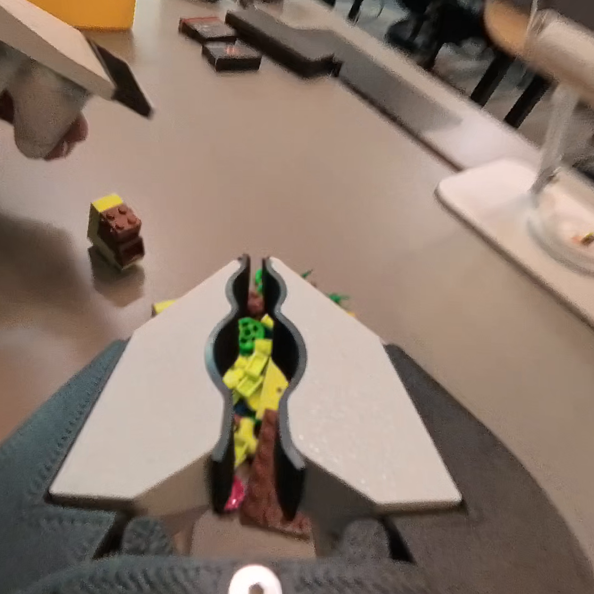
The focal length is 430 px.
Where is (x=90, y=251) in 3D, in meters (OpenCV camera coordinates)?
(-0.125, -0.027, 0.245)

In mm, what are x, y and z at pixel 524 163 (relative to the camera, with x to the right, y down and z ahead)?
(253, -151, 515)

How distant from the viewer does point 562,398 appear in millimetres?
288

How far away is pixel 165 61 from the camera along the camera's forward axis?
42.4 centimetres

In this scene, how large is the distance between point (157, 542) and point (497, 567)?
45 mm

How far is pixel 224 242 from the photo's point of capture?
0.936 ft

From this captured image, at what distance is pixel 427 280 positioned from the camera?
12.79 inches

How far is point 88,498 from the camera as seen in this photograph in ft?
0.200

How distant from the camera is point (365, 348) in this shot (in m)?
0.095

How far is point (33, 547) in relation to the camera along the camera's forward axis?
0.055 metres

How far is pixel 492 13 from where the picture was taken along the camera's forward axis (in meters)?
0.350

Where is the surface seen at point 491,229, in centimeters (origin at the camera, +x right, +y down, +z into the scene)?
(16.5, -5.8, 39.1)

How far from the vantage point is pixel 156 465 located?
0.066 m
